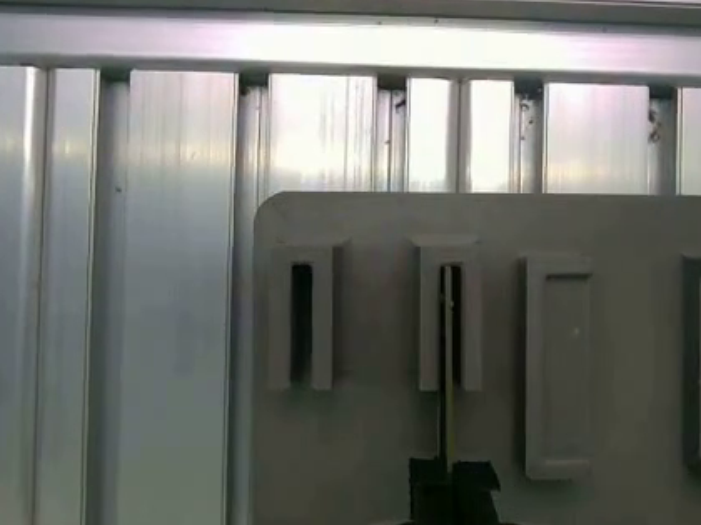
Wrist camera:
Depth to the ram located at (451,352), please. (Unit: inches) Approx. 6.3 in.
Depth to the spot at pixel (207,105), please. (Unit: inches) Approx. 7.5 in.
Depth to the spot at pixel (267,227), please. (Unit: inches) Approx. 7.2 in.
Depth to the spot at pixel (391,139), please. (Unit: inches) Approx. 7.5 in.
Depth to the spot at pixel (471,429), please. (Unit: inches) Approx. 7.1 in.
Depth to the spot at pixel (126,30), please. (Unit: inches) Approx. 7.6 in.
